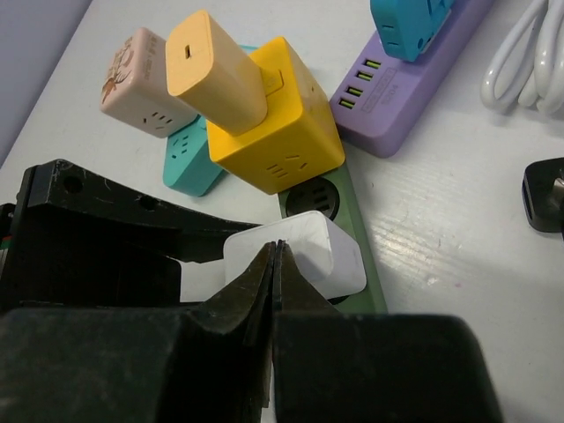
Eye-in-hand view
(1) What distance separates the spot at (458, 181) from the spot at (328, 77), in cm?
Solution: I get 13.4 cm.
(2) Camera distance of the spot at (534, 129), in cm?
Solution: About 20.0 cm.
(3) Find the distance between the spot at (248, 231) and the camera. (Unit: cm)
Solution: 16.7 cm, roughly.
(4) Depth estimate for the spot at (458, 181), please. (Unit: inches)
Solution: The depth is 8.3 in.
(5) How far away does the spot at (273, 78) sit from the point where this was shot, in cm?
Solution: It's roughly 17.9 cm from the lens.
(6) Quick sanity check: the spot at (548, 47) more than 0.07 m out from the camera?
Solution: Yes
